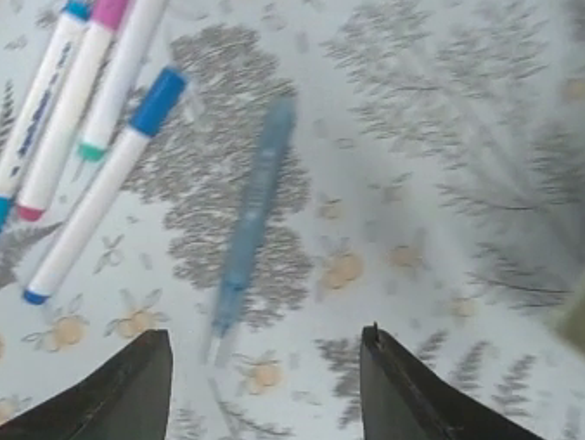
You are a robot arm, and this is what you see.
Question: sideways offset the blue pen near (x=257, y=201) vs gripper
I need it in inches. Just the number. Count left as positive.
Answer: +0.2

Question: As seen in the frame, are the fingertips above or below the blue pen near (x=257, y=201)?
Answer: below

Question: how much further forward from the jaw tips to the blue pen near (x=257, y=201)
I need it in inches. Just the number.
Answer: 5.0

